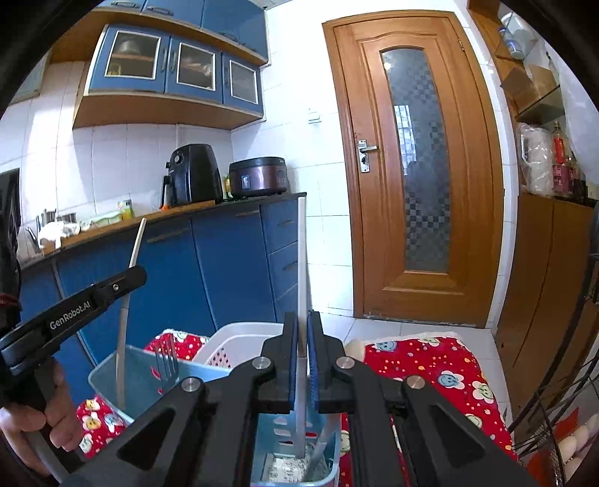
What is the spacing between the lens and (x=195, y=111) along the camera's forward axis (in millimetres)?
921

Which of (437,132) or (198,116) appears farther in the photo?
(198,116)

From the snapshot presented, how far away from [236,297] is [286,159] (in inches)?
34.88

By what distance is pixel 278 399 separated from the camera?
67 mm

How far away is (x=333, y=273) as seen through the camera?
4.628 feet

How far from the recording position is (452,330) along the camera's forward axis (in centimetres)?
108.4

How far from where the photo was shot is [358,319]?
1.401 m

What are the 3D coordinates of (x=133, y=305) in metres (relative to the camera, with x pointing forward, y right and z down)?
(0.510, -0.467, 0.125)

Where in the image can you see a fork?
[167, 362]

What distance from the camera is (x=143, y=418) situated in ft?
0.155

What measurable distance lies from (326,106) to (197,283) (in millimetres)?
1132

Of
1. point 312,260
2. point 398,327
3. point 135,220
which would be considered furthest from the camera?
point 312,260

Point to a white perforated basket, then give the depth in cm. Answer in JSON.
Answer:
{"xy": [240, 341], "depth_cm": 28.8}

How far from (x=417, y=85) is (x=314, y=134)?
666 millimetres

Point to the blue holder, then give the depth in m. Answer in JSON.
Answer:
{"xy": [142, 386], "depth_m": 0.156}

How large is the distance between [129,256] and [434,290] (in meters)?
1.384

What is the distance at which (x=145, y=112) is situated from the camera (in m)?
0.732

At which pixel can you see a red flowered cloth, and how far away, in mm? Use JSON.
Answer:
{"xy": [431, 367], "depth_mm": 252}

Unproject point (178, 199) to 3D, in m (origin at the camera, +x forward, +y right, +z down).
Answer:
(0.868, -0.525, -0.261)

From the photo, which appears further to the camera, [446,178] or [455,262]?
[455,262]

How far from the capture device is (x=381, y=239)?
1203 mm
